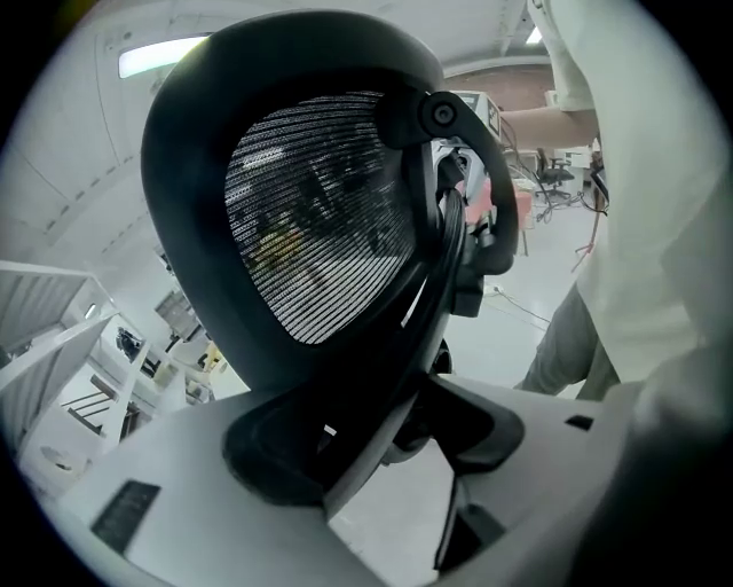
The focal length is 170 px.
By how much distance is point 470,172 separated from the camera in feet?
0.762

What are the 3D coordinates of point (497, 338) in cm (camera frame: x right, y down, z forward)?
(83.7, 30.8, 96.6)

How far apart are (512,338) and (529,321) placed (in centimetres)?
21.4

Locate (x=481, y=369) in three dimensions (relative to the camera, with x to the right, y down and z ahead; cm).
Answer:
(66.2, 46.3, 87.4)

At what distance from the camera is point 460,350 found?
1001 mm

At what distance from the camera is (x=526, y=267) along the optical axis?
4.134 ft

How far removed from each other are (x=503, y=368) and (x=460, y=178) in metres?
1.085

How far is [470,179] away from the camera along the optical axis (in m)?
0.239

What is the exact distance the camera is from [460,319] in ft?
3.745

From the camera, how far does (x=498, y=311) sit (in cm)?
108.6

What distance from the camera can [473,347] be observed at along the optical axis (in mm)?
982

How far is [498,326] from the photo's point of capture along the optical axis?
1.017 meters

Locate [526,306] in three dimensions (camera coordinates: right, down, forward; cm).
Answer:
(116.4, 11.1, 103.1)

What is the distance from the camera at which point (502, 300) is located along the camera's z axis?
44.44 inches
